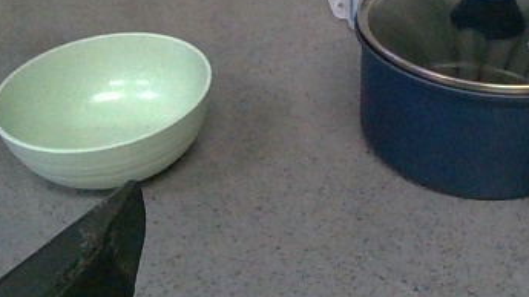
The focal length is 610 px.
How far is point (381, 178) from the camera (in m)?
0.391
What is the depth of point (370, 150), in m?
0.415
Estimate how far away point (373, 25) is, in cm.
38.4
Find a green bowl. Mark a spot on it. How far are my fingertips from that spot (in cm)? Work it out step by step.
Where the fingertips would meet: pixel (381, 197), depth ≈ 10.0 cm
Green bowl: pixel (103, 110), depth ≈ 43.4 cm
Ahead = object depth − fingertip depth = 43.4 − 10.0 = 33.4 cm
Right of the fingertips ≈ -17.2 cm
Down from the fingertips ≈ 1.3 cm
Distance = √(ahead² + right² + down²) = √(33.4² + (-17.2)² + 1.3²) = 37.6 cm
